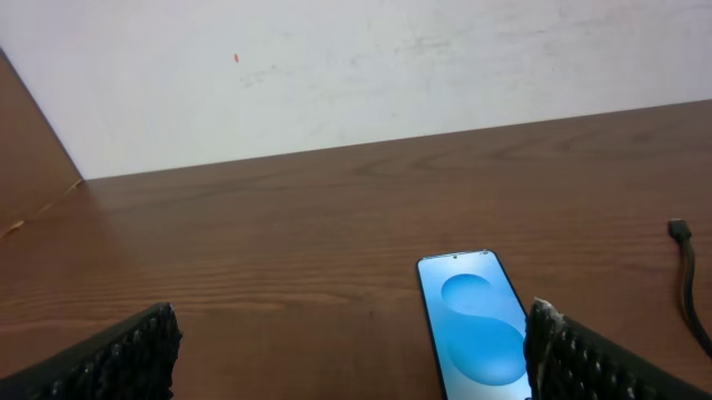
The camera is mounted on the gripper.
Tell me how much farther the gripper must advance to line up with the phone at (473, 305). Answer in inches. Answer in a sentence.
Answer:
The gripper's remaining advance to be level with the phone at (473, 305) is 5.9in.
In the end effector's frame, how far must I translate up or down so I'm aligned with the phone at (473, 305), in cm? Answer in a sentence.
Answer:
For the arm to point straight at the phone at (473, 305), its up/down shift in the gripper's frame is 12.9cm down.
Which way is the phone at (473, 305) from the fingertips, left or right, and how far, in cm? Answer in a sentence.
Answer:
The side offset from the fingertips to the phone at (473, 305) works out to 9.1cm right.
